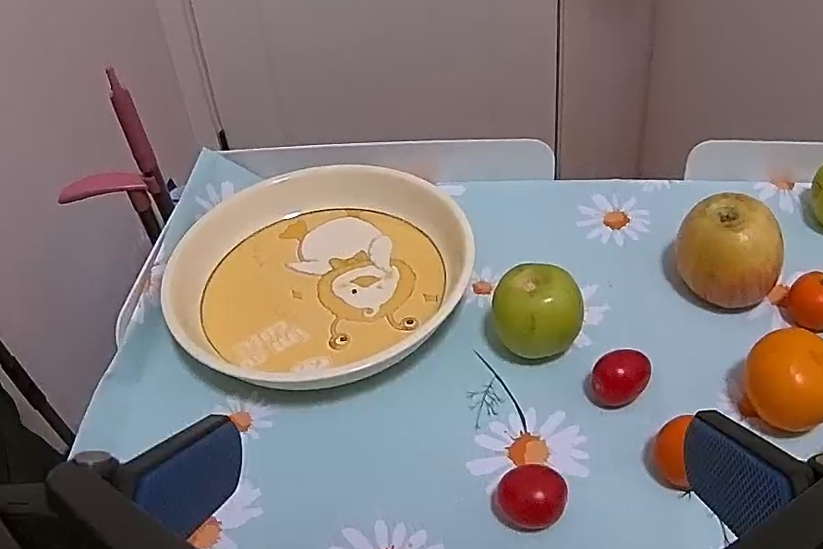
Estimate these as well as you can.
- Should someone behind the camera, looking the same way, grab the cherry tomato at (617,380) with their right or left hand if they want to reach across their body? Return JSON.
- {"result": "left"}
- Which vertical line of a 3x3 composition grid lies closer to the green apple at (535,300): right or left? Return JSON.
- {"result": "right"}
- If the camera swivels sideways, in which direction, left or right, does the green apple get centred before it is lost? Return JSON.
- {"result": "right"}
